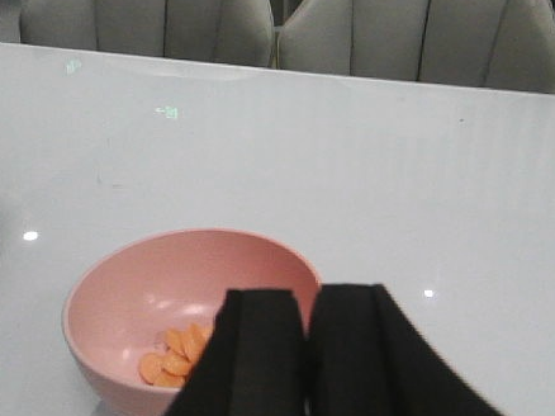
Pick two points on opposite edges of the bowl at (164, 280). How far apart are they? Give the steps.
Actual size ≈ 13.2 cm
Opposite edges: (81, 371), (281, 244)
Size in the image = sqrt((281 - 81)^2 + (371 - 244)^2) = 237 px
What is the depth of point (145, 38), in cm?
124.2
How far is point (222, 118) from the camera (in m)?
0.73
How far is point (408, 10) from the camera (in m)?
1.13
